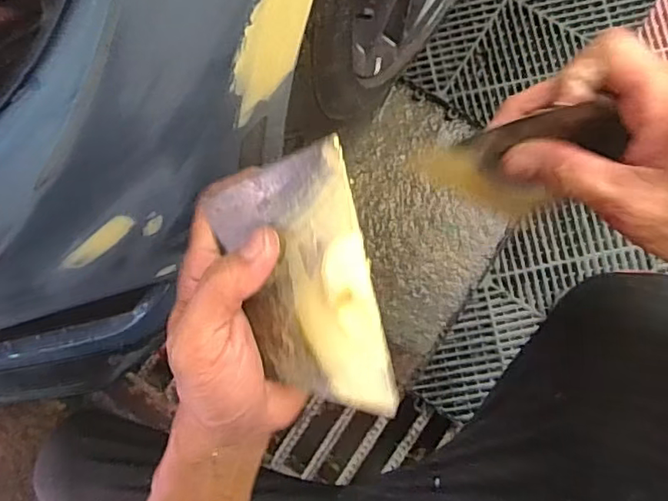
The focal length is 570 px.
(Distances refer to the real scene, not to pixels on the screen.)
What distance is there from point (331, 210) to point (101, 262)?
205 millimetres

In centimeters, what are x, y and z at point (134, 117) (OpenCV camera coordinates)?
(-10.0, -6.6, 28.3)

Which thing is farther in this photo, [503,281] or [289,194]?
[503,281]

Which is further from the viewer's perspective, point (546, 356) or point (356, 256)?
point (546, 356)

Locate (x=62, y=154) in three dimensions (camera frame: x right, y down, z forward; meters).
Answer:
(-0.126, -0.045, 0.263)

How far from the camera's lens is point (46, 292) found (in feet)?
1.18

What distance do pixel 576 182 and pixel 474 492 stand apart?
28.4cm

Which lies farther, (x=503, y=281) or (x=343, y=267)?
(x=503, y=281)

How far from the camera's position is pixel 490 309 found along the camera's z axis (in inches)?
33.40

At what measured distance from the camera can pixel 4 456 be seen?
2.867 ft

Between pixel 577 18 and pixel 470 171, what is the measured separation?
72.2 centimetres

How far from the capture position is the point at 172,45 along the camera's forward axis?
26.9cm

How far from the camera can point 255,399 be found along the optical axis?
0.29 meters

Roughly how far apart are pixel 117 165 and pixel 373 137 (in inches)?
24.62

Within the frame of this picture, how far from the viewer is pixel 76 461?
0.61 m

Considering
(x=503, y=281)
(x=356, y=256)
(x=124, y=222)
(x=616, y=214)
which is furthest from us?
(x=503, y=281)

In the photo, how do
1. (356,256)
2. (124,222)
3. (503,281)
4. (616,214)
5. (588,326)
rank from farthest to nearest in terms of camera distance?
(503,281), (588,326), (124,222), (616,214), (356,256)

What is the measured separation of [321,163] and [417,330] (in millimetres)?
650

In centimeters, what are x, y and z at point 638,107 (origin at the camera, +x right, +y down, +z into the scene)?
(14.1, -6.7, 26.4)

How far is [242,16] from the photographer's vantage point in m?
0.29

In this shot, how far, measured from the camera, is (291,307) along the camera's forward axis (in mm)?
277

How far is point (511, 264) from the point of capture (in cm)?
85.2

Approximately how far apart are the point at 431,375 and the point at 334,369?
599mm
